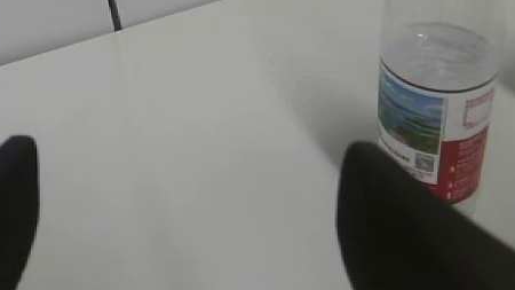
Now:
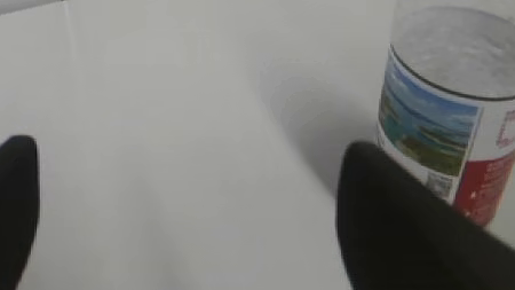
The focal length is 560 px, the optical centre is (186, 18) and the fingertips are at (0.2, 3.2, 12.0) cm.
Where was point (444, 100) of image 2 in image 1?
[419, 95]
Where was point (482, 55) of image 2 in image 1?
[444, 58]
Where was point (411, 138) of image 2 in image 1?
[400, 126]
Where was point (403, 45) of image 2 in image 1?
[387, 55]
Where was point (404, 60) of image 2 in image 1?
[389, 66]
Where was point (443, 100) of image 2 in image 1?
[418, 94]
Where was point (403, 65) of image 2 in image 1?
[388, 71]
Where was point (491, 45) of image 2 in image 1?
[451, 49]
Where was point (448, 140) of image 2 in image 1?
[426, 125]
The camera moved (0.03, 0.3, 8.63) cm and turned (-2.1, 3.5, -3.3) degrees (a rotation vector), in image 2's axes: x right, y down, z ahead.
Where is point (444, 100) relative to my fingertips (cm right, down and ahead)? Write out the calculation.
Match in image 1: (419, 95)
Lens distortion: small
Corrected for the turn = (419, 95) rotated by (2.1, -3.5, 3.3) degrees = (375, 85)
Disparity in x = 375 - 444 = -69 px
Pixels from centre = 375 - 186 = 189 px
Depth = (focal length · move right - pixels from centre · move ahead) / disparity = (560 · 0.03 - 189 · 8.63) / (-69) = (16.8 - 1631.07) / (-69) = -1614.27 / (-69) = 23.4 cm
Right of the camera = (x - centre x) · depth / focal length = (444 - 186) · 23.4 / 560 = 10.8 cm
Down from the camera = (y - centre y) · depth / focal length = (100 - 18) · 23.4 / 560 = 3.4 cm
From the fingertips = (right, down, depth) - fingertips = (10.8, 3.4, 23.4) - (0.2, 3.2, 12.0) = (10.6, 0.2, 11.4) cm
Between the fingers? no
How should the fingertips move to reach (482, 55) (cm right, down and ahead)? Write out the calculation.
Match in image 1: (444, 58)
Lens distortion: small
Corrected for the turn = (444, 58) rotated by (2.1, -3.5, 3.3) degrees = (401, 50)
Disparity in x = 401 - 482 = -81 px
Pixels from centre = 401 - 186 = 215 px
Depth = (focal length · move right - pixels from centre · move ahead) / disparity = (560 · 0.03 - 215 · 8.63) / (-81) = (16.8 - 1855.45) / (-81) = -1838.65 / (-81) = 22.7 cm
Right of the camera ≈ 11.8 cm
Down from the camera ≈ 1.5 cm
From the fingertips = (right, down, depth) - fingertips = (11.8, 1.5, 22.7) - (0.2, 3.2, 12.0) = (11.6, -1.7, 10.7) cm
Between the fingers? no
